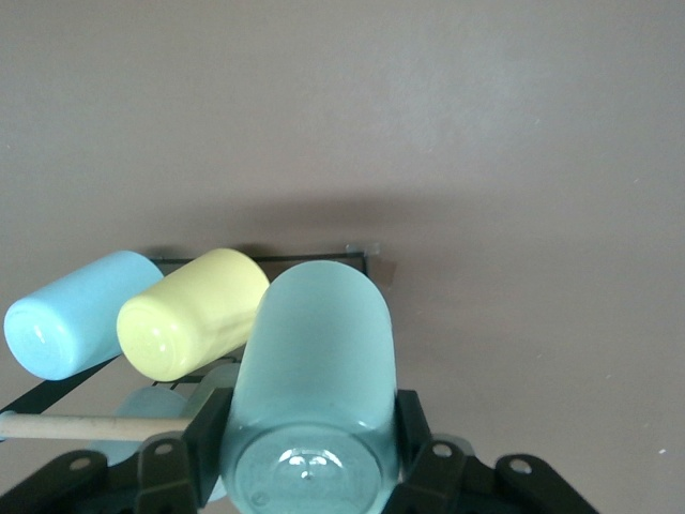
### Relative to the camera, is the surface at (287, 295) farther off than the pale mint green cup at pixel (313, 375)? Write 1 for yes and 0 for no.
1

### Depth reading at the surface at (311, 399)?
128 mm.

### Could you estimate how far the surface at (52, 258) is from the camera?
418 mm.

### How far does the surface at (508, 134) lie from the point of view of this shot?
344 mm.

